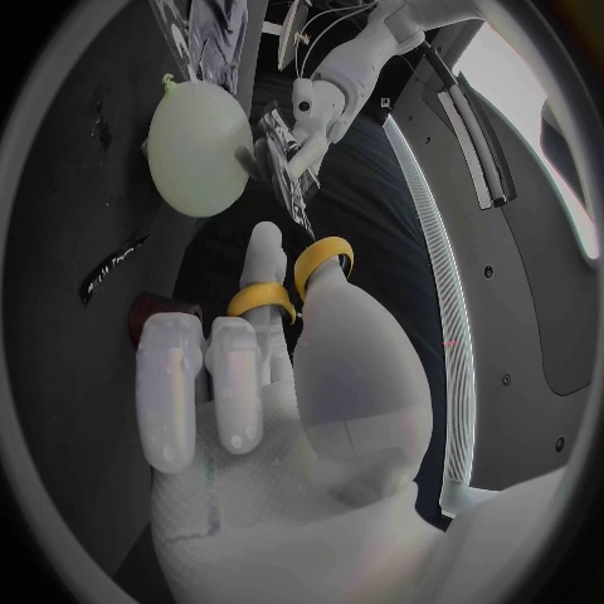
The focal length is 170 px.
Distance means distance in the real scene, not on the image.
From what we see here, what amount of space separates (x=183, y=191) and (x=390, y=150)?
2.59 metres

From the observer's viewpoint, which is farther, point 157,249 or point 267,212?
point 267,212

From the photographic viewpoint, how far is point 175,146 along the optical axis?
135 millimetres

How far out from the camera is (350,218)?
1.03 meters

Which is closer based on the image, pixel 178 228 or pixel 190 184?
pixel 190 184

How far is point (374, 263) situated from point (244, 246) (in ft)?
2.56

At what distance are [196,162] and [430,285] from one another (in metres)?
1.70

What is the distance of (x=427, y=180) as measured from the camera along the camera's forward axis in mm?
1302

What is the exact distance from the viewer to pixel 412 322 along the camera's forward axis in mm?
1027

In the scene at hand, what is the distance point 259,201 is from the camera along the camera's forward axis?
0.83m

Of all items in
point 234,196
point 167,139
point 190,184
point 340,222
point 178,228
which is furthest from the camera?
point 340,222

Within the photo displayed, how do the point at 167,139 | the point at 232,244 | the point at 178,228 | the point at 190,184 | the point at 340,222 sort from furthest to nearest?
the point at 340,222, the point at 232,244, the point at 178,228, the point at 190,184, the point at 167,139

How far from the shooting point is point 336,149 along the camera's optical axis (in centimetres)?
124.1

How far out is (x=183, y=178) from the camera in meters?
0.16

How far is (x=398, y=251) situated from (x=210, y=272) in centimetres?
125.9

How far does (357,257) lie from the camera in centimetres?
96.6

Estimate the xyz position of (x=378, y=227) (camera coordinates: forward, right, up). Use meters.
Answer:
(1.125, 0.595, 0.436)

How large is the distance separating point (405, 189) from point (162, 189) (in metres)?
2.14

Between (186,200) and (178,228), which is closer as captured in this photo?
(186,200)

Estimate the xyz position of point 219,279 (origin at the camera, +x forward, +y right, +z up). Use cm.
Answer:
(66.7, -32.6, 7.1)

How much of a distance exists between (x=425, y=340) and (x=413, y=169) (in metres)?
1.56

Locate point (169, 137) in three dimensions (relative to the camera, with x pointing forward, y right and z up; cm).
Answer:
(12.7, -14.8, 15.1)

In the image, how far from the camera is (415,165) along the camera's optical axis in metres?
1.43
